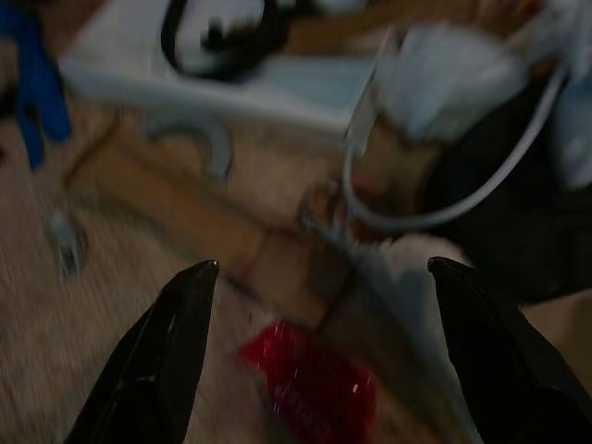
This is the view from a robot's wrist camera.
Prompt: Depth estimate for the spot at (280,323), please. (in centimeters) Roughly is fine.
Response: 14 cm.

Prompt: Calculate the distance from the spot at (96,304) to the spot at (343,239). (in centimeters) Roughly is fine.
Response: 10 cm.

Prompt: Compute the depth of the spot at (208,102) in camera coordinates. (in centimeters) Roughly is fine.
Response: 17 cm.

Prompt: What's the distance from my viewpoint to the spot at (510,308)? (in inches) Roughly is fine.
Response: 3 in.

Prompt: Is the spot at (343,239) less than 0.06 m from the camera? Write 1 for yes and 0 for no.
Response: 0

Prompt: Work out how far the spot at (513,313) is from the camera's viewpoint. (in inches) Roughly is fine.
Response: 3 in.

